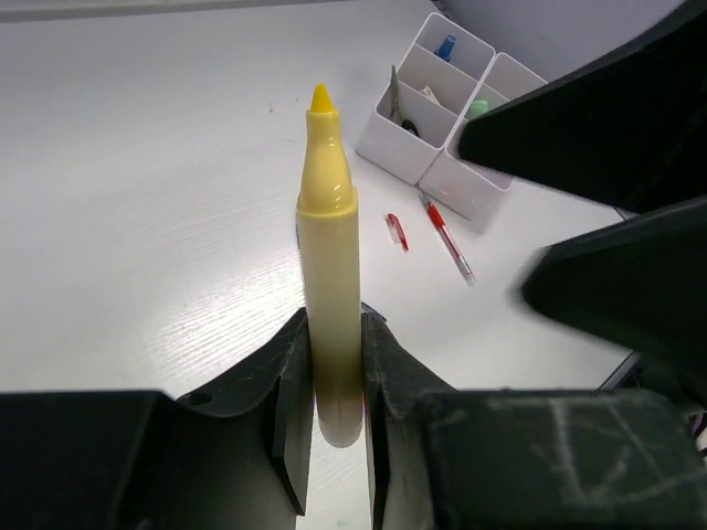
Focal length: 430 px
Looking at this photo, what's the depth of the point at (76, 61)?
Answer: 18.7 inches
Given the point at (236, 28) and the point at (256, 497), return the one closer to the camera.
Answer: the point at (256, 497)
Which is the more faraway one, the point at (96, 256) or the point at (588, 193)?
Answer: the point at (96, 256)
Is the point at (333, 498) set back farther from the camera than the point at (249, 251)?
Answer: no
